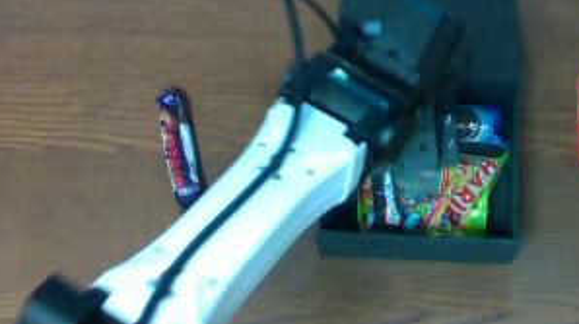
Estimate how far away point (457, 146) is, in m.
0.768
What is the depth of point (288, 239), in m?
0.529
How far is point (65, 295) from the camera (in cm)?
43.6
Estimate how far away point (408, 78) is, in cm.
62.2
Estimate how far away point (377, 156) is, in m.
0.590
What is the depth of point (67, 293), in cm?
43.7
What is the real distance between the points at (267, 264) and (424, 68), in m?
0.207
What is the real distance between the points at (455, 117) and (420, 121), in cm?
4.0
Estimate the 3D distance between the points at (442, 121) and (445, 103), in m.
0.017
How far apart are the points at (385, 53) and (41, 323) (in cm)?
30.0
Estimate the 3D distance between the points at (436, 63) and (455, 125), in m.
0.126
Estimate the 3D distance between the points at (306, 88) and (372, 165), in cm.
6.9
